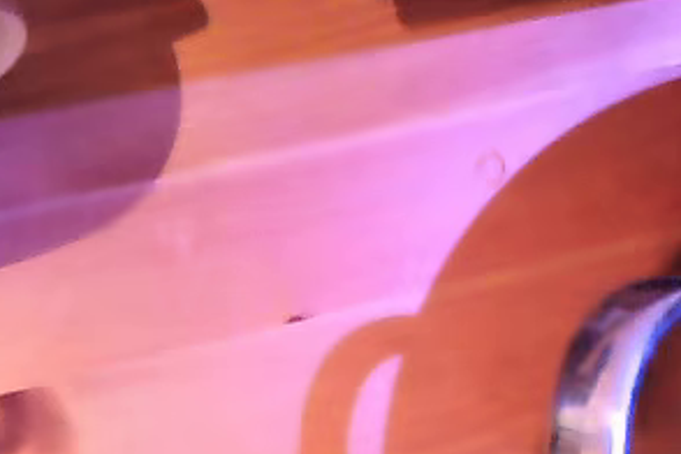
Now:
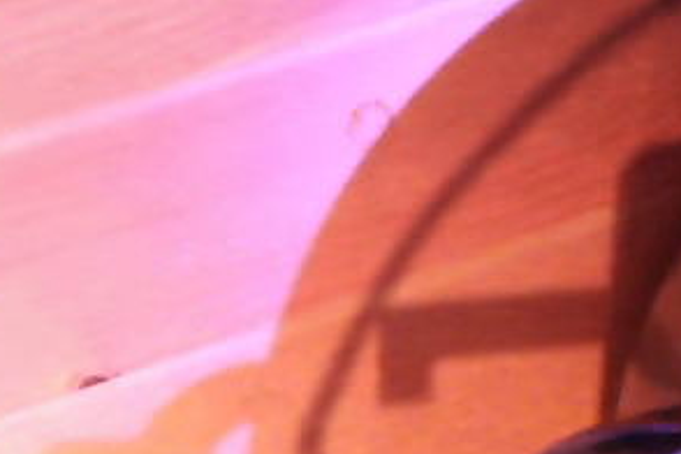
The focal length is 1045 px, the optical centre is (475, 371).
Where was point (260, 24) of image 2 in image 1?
[426, 98]
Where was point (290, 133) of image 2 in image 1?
[439, 168]
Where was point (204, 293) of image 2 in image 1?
[373, 266]
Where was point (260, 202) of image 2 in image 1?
[415, 211]
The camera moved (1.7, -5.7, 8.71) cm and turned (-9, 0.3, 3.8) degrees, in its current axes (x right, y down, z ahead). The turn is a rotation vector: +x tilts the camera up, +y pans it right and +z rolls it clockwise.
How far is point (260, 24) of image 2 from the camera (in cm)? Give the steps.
Same point in image 1: (426, 98)
Lens distortion: small
Corrected for the turn = (426, 98) rotated by (9, -0.3, -3.8) degrees = (393, -82)
Parallax in x = 393 − 260 = 133 px
Pixels from centre = 393 − 475 = -82 px
Depth = (focal length × move right − pixels from centre × move ahead) / parallax = (1045 × 1.7 − (-82) × 8.71) / 133 = (1776.5 − (-714.22)) / 133 = 2490.72 / 133 = 18.7 cm
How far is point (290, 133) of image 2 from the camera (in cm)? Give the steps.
Same point in image 1: (439, 168)
Lens distortion: small
Corrected for the turn = (439, 168) rotated by (9, -0.3, -3.8) degrees = (412, -6)
Parallax in y = -6 − 133 = -139 px
Pixels from centre = -6 − 371 = -377 px
Depth = (focal length × move down − pixels from centre × move ahead) / parallax = (1045 × (-5.7) − (-377) × 8.71) / (-139) = (-5956.5 − (-3283.67)) / (-139) = -2672.83 / (-139) = 19.2 cm
